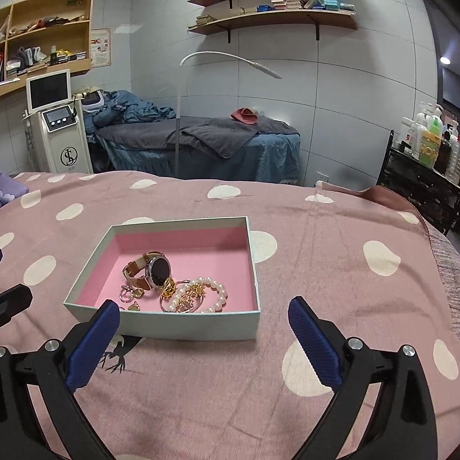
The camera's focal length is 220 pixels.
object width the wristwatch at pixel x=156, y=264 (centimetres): 5.7
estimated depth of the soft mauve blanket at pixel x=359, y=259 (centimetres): 24.2
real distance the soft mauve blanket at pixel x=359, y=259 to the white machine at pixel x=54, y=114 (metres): 1.701
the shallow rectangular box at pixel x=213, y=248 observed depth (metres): 0.310
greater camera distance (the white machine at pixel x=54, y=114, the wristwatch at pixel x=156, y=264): white machine
